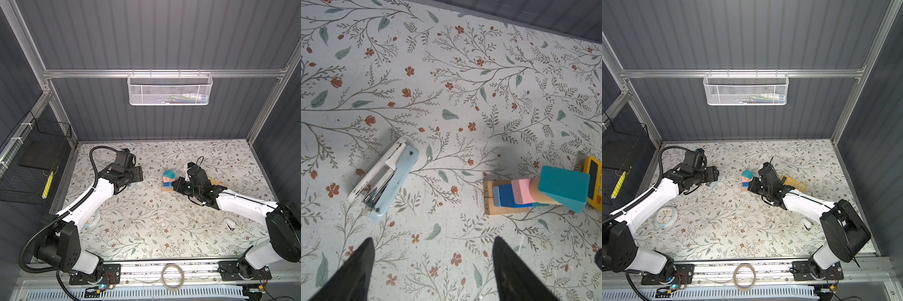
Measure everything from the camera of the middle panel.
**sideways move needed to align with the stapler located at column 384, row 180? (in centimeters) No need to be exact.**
About 6 centimetres to the left, I think.

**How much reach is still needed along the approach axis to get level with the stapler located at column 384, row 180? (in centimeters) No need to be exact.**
Approximately 12 centimetres.

